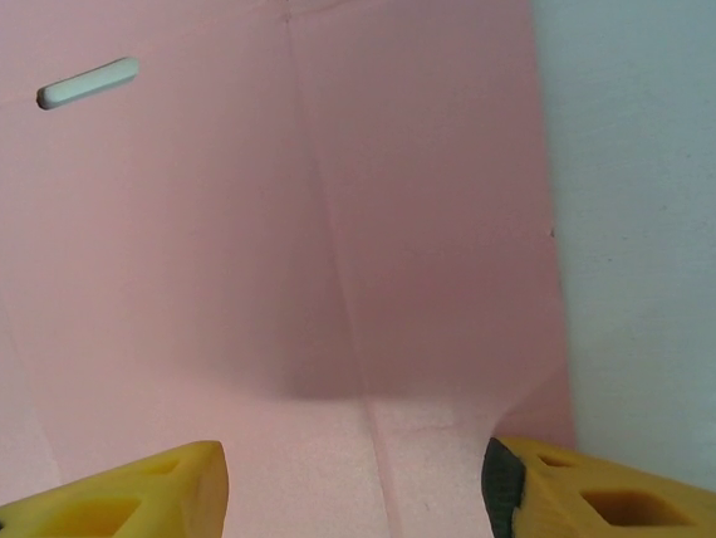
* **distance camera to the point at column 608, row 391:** 79 mm
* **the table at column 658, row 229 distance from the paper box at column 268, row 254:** 63 mm
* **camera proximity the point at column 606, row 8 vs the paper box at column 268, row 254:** The point at column 606, row 8
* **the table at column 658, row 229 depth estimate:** 71 mm
